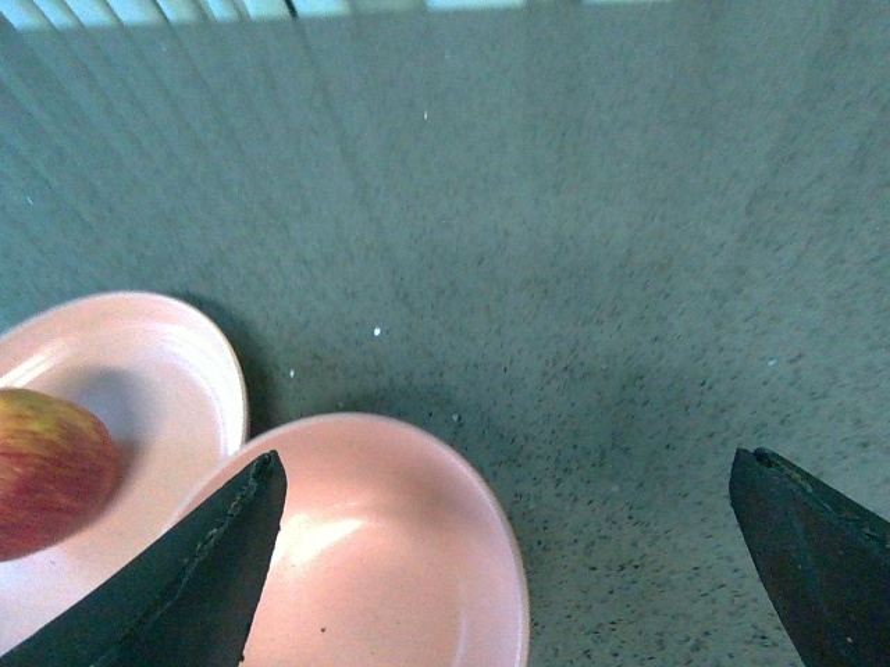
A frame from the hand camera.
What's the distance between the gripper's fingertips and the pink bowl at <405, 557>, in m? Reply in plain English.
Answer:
Right now, the pink bowl at <405, 557> is 0.150 m from the gripper tips.
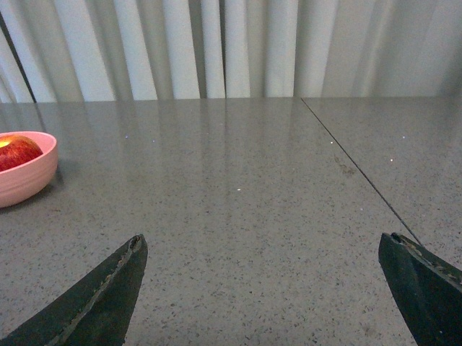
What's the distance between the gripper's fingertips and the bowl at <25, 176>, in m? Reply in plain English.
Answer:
Right now, the bowl at <25, 176> is 0.298 m from the gripper tips.
